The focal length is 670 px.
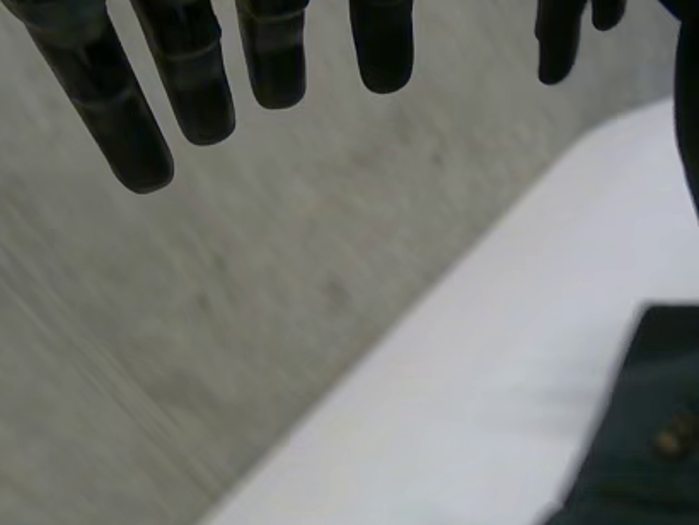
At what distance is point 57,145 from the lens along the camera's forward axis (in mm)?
581

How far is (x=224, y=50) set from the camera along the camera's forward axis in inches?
25.92

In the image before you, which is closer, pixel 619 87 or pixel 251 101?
pixel 251 101

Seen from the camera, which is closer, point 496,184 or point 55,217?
point 55,217

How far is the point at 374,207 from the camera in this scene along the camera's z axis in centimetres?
71.9

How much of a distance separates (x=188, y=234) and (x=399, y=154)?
25.2 centimetres

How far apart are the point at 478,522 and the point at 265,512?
238 millimetres

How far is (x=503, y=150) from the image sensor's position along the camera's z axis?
817mm

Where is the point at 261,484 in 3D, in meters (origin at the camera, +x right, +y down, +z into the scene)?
(-0.077, 0.196, 0.581)

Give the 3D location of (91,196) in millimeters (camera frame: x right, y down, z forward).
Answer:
(-217, -54, 588)

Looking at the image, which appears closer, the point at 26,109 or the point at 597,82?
the point at 26,109

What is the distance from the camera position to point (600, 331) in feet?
1.41

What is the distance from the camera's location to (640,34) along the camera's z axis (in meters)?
0.97

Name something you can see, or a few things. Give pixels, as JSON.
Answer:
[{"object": "small button", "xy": [677, 433]}]

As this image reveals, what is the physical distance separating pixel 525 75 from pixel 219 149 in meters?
0.42

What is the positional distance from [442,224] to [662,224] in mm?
291

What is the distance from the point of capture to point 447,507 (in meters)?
0.37

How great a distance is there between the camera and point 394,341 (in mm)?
671
